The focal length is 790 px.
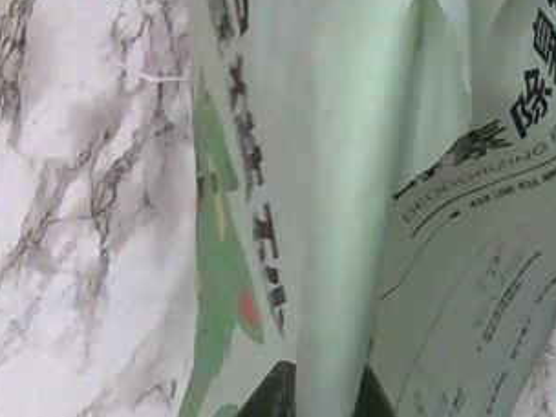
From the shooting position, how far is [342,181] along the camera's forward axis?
0.369 ft

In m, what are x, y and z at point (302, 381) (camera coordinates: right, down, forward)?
(0.004, 0.025, 0.113)

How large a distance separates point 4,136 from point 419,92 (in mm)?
312

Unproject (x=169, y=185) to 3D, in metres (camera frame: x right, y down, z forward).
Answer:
(-0.048, -0.010, 0.369)

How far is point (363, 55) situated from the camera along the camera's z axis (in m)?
0.11

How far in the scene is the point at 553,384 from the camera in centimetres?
32.5

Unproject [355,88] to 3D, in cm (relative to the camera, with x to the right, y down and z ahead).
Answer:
(1.1, -1.6, 11.2)

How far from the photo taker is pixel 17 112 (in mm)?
387

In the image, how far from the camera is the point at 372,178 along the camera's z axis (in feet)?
0.36

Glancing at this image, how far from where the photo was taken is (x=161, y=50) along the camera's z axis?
1.236 feet

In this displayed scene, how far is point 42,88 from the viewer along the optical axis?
386 mm

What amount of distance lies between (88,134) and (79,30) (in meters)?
0.05

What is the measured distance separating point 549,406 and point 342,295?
25.0 cm

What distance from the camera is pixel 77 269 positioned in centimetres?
37.3

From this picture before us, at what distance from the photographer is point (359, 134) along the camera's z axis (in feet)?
0.36
